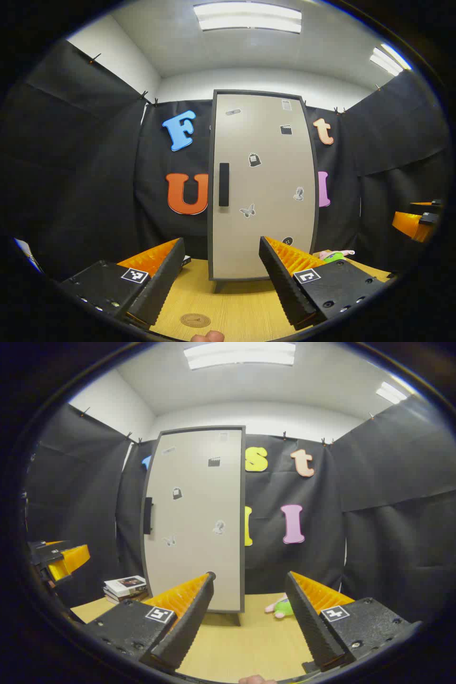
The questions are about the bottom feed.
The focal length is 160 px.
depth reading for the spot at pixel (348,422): 1134 mm
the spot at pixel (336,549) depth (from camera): 957 mm
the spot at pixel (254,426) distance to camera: 1350 mm
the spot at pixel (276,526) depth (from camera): 1078 mm
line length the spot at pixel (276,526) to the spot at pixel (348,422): 1853 mm
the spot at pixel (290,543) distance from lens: 1048 mm
